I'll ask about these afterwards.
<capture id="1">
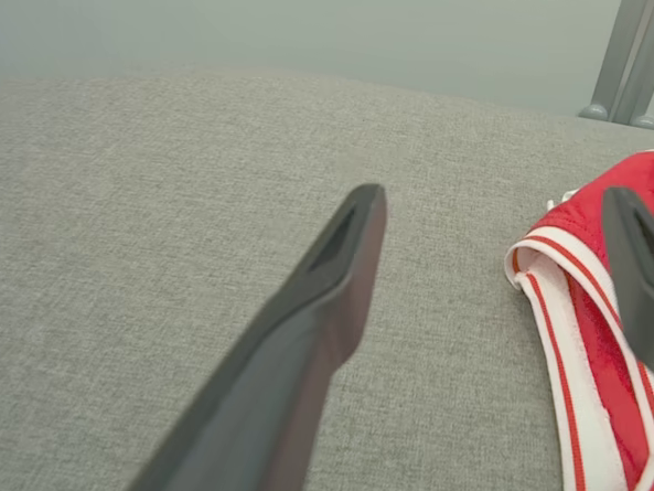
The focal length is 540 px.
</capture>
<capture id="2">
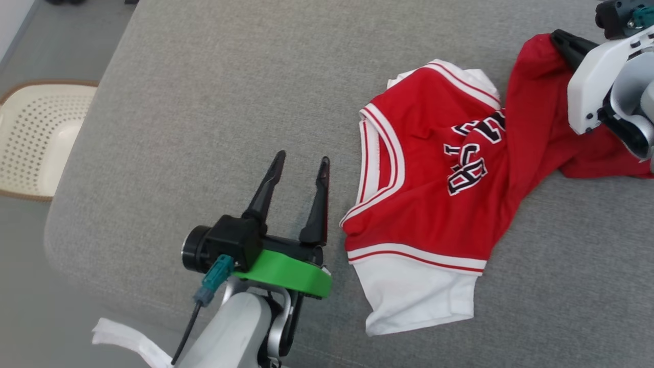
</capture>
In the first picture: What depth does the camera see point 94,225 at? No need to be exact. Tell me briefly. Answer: 0.29 m.
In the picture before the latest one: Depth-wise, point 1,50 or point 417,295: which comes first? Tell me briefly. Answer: Point 417,295 is nearer the lens.
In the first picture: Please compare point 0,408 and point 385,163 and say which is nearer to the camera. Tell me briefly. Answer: Point 0,408 is closer.
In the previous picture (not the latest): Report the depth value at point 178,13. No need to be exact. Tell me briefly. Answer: Its depth is about 0.76 m.
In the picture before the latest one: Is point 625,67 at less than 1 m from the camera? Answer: Yes
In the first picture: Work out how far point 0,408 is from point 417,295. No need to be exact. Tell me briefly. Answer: I'd say 0.16 m.
